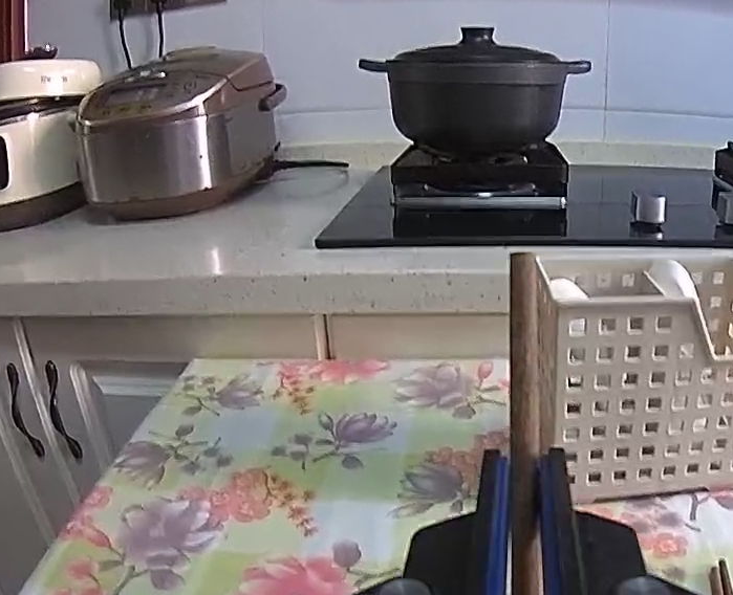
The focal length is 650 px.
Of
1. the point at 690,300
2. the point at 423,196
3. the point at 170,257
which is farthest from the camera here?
the point at 423,196

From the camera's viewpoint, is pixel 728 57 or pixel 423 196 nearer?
pixel 423 196

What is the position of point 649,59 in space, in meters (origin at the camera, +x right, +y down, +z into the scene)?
(0.469, -0.420, 0.985)

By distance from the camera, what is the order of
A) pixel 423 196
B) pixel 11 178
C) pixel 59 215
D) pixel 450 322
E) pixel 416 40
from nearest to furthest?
pixel 450 322
pixel 423 196
pixel 11 178
pixel 59 215
pixel 416 40

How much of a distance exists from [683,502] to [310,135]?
3.058ft

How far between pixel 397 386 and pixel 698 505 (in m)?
0.28

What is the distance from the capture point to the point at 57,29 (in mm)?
1149

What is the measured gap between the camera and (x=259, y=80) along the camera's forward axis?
904mm

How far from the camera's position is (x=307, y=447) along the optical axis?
492mm

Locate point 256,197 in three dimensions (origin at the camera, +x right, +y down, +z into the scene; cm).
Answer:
(-16.0, -14.0, 90.7)

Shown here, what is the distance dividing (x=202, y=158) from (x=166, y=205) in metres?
0.08

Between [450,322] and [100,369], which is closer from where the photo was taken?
[450,322]

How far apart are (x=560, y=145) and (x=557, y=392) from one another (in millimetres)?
810

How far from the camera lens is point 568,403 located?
1.198ft

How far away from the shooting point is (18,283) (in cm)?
65.1

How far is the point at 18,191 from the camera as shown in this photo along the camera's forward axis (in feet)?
2.86

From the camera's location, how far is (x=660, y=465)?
0.37 metres

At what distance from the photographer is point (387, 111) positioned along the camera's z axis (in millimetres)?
1105

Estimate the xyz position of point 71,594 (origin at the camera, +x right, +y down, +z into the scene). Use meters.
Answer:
(-0.197, 0.180, 0.350)

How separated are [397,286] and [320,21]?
697 mm

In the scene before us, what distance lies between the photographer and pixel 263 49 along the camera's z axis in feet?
3.61

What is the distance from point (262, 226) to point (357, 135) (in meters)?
0.43

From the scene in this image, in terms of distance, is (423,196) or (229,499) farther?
(423,196)
